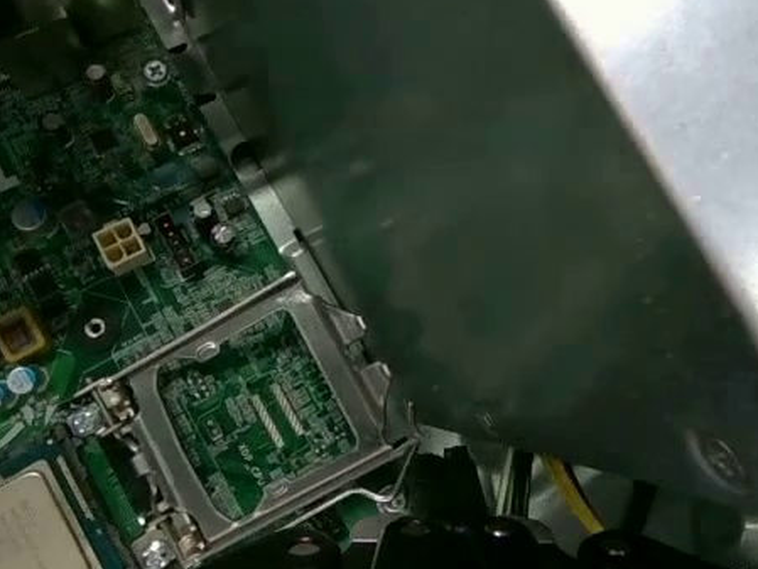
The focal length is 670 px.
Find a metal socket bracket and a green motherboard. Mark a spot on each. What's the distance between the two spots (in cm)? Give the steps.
Metal socket bracket: at (326, 326), depth ≈ 18.1 cm
Green motherboard: at (59, 218), depth ≈ 16.7 cm
Gap in the image plane ≈ 7.2 cm
Depth gap = 18.1 − 16.7 = 1.4 cm
Straight-line distance = √(gap in the image plane² + depth gap²) = √(7.2² + 1.4²) = 7.3 cm
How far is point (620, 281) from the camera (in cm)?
6.1
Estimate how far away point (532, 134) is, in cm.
6.2
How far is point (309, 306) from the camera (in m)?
0.181
